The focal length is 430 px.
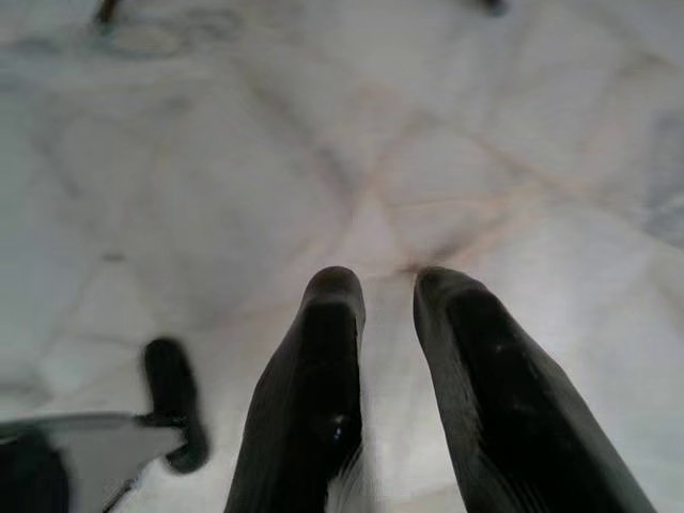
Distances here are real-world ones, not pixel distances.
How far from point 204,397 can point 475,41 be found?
0.73 m

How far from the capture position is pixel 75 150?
2.507 feet

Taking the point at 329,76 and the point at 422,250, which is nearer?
the point at 422,250

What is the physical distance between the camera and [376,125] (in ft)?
2.29

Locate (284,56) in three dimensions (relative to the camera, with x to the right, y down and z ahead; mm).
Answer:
(-101, -341, 751)

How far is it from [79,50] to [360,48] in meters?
0.51

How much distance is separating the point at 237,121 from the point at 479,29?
0.45 metres

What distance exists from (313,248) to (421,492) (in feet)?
1.26

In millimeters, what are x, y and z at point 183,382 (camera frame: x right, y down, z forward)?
(-199, 163, 538)

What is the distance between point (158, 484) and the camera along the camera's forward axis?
623mm

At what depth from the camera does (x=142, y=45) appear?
0.77m

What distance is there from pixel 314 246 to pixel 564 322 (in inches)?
15.25

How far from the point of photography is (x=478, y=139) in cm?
68.8

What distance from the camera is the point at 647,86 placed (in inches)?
29.22

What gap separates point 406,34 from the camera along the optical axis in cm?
75.3

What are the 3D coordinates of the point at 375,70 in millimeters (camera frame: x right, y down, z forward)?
(56, -310, 736)

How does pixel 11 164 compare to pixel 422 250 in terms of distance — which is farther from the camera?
pixel 11 164

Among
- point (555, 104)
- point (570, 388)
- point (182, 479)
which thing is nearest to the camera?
point (570, 388)

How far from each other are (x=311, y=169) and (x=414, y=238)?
0.644 feet

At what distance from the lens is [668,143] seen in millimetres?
711

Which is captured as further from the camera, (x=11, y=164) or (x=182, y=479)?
(x=11, y=164)

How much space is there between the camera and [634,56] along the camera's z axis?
752 mm

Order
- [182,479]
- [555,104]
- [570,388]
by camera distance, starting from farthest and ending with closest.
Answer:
[555,104] → [182,479] → [570,388]
